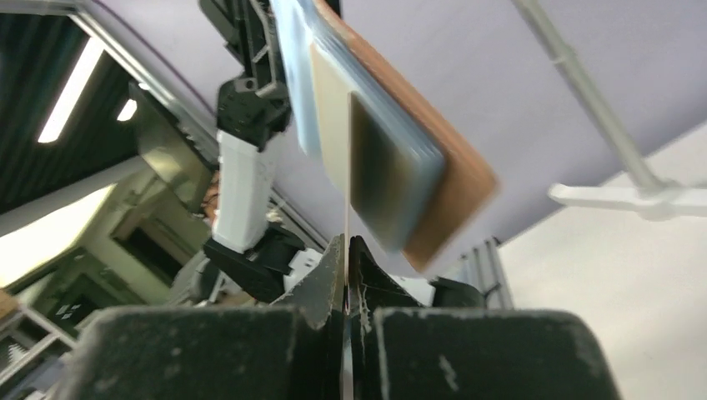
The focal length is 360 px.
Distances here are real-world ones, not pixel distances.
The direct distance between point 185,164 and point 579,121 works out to 71.9cm.
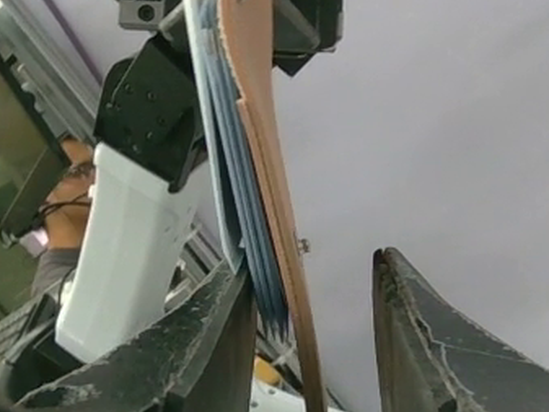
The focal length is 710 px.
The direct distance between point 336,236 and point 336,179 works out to 6.5cm.
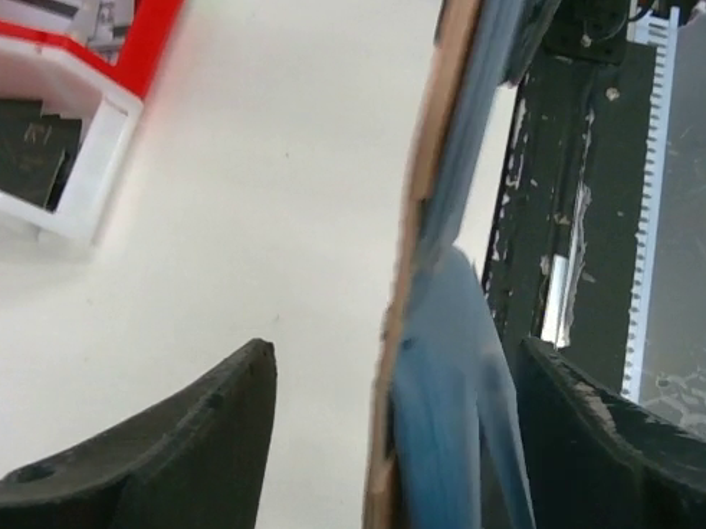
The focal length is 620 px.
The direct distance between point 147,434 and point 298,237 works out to 39.7cm.
